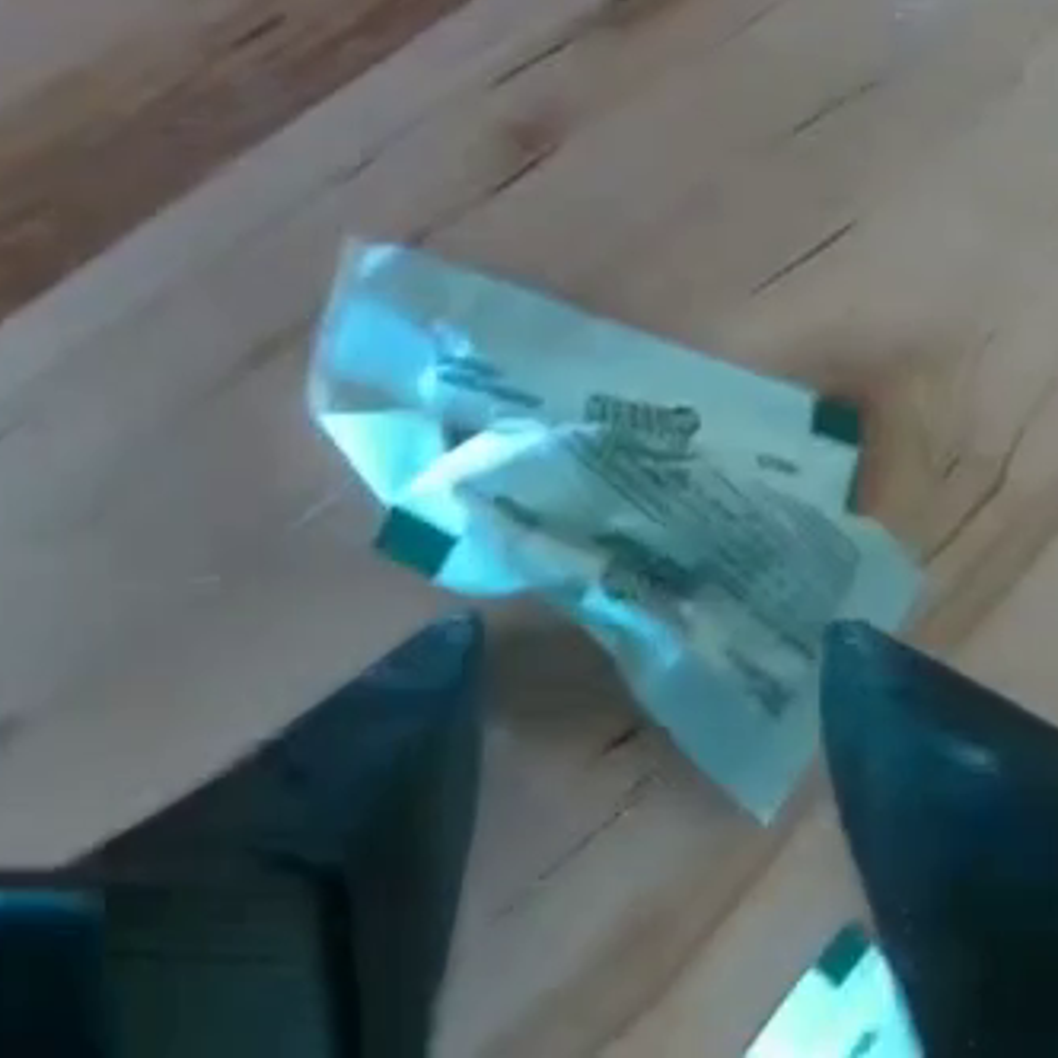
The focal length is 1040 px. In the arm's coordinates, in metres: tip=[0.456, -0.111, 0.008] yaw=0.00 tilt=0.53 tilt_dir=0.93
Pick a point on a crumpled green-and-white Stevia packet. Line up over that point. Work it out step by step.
Crumpled green-and-white Stevia packet: pixel (613, 517)
Going straight down, the gripper lands at: (667, 675)
Error right in the picture ≈ -0.009 m
Error up in the picture ≈ 0.016 m
Picture right, in the arm's axes = (cos(yaw), sin(yaw)) = (cos(0.00), sin(0.00)) = (1.000, 0.000)
Picture up, in the arm's axes = (-sin(yaw), cos(yaw)) = (0.000, 1.000)
Move = error right × picture right + error up × picture up = -0.009 × (1.000, 0.000) + 0.016 × (0.000, 1.000) = (-0.009, 0.016) m
Target = tip + move = (0.456, -0.111) + (-0.009, 0.016) = (0.447, -0.095) m
Length of the move = √((-0.009)² + 0.016²) = 0.018 m
Lined up before moving (within 0.02 m)? 0.018 < 0.02, so yes
